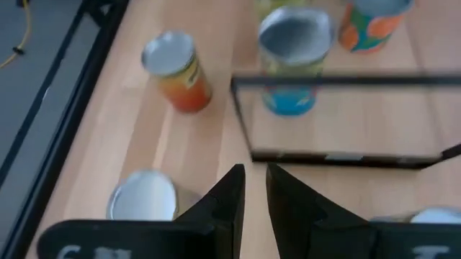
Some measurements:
Question: Hand placement for shoving the tomato can located at x=373, y=16 toward the gripper: left or right side of it, from the camera's view?
Answer: right

Question: Which direction in the camera image, left or right, would you advise sending the gripper so it ends up farther from the orange-sided can located at x=168, y=57?
Answer: right

Question: Which has fewer pixel columns between it and the image's right edge: the orange-sided can located at x=168, y=57 or the tomato can located at x=373, y=16?
Answer: the tomato can

